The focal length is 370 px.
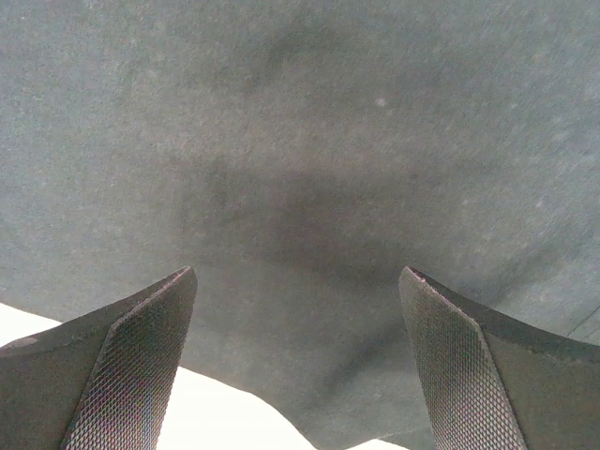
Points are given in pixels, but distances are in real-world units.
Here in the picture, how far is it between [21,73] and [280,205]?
122mm

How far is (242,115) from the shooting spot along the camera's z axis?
0.14m

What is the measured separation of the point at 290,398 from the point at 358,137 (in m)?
0.15

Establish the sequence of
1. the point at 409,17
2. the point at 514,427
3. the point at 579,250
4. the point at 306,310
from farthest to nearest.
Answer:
the point at 306,310, the point at 579,250, the point at 409,17, the point at 514,427

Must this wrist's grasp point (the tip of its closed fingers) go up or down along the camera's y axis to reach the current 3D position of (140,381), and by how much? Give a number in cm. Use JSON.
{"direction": "down", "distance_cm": 2.2}

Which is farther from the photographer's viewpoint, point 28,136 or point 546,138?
point 28,136

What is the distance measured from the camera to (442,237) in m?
0.15

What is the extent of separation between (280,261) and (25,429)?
116 millimetres

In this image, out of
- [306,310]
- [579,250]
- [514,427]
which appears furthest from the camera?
[306,310]

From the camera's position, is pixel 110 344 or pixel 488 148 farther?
pixel 488 148

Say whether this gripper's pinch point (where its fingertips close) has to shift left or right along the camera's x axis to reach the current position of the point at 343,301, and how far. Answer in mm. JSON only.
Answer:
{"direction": "right", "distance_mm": 22}

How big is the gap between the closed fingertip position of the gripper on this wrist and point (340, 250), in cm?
2.5

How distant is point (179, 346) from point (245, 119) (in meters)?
0.09

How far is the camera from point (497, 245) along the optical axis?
15.0 cm

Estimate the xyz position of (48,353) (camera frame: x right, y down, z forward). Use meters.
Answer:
(-0.045, 0.022, 0.065)

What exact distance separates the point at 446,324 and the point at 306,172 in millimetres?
79

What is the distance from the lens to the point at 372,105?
0.445 feet

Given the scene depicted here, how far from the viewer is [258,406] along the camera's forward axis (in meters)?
0.22

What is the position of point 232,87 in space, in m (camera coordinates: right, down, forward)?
(-0.026, -0.054, 0.141)

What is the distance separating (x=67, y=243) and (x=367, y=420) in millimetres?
188

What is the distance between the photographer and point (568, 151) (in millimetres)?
131

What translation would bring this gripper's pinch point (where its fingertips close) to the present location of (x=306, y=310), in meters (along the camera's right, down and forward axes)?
(0.004, 0.021, 0.031)

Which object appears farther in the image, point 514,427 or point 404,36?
point 404,36

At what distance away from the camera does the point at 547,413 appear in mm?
61

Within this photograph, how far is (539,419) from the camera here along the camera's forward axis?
0.208 ft

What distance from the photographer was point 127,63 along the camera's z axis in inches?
5.65

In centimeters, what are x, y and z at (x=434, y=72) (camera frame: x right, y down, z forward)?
(4.7, -5.5, 12.8)
